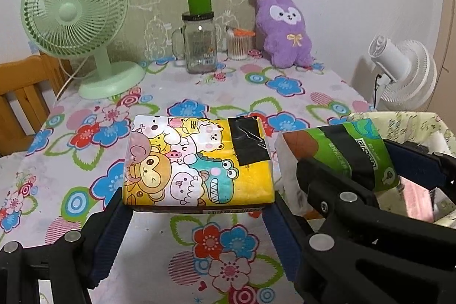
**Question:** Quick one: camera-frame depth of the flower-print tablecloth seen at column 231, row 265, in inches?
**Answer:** Approx. 7.7 in.

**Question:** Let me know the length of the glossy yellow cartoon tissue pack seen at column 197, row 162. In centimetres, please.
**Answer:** Approx. 7.3 cm.

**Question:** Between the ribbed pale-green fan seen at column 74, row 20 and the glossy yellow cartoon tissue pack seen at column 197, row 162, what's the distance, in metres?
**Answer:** Approx. 0.366 m.

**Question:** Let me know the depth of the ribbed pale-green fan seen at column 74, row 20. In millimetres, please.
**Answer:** Approx. 323 mm.

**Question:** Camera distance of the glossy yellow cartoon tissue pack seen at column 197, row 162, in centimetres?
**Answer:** Approx. 11.0 cm.

